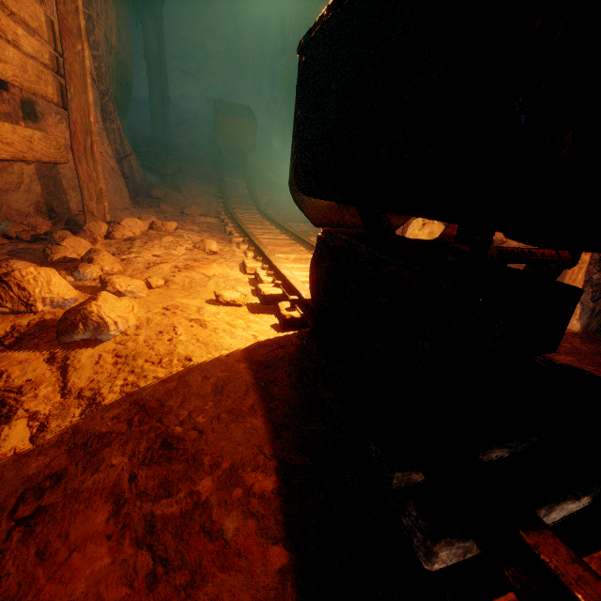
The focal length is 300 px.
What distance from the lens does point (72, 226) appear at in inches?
143

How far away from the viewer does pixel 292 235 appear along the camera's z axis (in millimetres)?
4496

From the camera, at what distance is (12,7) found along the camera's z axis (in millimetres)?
2246

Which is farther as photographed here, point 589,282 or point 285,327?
point 589,282

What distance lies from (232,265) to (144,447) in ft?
7.38

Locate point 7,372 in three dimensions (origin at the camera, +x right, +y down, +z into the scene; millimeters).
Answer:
(-1286, 315, 1316)

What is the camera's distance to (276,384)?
123 cm

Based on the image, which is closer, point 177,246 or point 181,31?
point 177,246

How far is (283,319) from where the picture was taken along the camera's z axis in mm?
1836

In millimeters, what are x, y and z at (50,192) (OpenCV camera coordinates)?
(-3157, -1356, 3791)

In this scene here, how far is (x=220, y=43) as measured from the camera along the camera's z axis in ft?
38.5

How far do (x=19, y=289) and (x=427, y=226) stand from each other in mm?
4044

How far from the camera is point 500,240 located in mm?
3961

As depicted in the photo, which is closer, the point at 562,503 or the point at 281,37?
the point at 562,503

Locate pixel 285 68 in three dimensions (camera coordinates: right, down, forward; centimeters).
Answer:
(-51, -766, 991)

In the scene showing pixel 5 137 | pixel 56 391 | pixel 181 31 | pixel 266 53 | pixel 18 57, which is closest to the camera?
pixel 56 391

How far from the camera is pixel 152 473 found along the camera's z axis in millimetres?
860

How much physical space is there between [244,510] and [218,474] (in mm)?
126

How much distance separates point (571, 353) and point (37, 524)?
9.68 feet

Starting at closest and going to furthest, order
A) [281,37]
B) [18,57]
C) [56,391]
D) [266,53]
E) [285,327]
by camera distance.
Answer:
[56,391] < [285,327] < [18,57] < [281,37] < [266,53]

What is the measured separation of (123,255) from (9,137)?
1.10 m

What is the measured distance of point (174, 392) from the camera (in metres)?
1.20

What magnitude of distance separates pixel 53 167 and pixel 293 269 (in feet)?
11.6
